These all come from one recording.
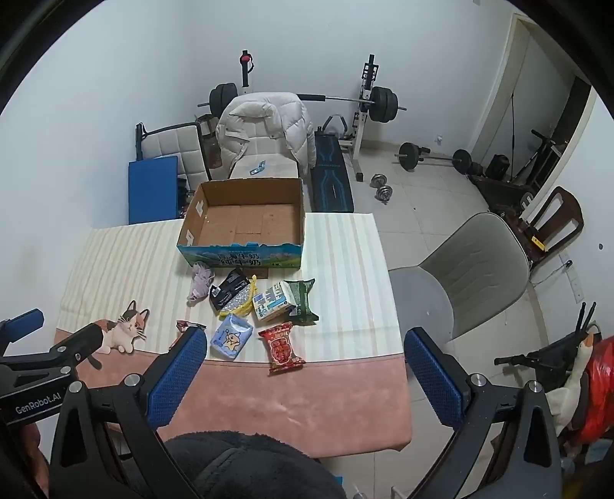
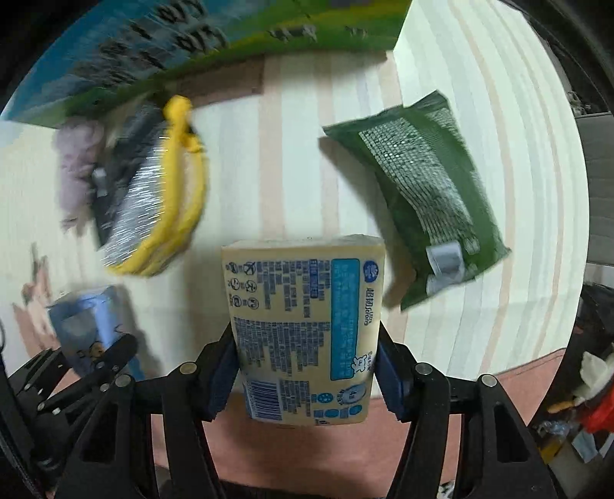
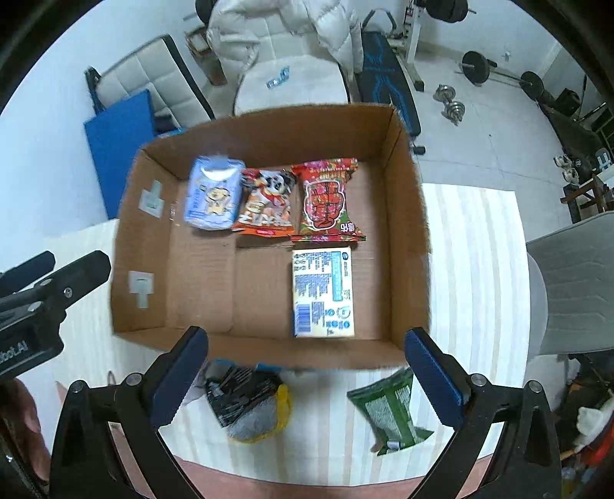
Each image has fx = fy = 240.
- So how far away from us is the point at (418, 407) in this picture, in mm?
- 249 millimeters
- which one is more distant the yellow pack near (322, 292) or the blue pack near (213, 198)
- the blue pack
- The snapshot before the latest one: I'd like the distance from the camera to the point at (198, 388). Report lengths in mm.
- 66 millimeters
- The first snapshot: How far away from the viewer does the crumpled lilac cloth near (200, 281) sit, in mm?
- 578 millimeters
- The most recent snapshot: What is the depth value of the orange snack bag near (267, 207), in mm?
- 267 millimeters
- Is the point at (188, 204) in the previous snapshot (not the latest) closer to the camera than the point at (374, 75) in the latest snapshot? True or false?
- true
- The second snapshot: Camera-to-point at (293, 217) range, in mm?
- 145 millimeters
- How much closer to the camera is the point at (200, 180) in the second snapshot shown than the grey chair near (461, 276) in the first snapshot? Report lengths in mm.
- 694 millimeters
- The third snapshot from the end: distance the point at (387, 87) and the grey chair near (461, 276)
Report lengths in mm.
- 1856 millimeters
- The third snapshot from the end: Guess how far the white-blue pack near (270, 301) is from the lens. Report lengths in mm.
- 535 millimeters
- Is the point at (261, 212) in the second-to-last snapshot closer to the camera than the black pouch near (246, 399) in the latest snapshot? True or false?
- true
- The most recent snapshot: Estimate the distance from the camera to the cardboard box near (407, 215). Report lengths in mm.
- 213 millimeters
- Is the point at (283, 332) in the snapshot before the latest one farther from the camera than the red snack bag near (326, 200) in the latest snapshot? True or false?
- false
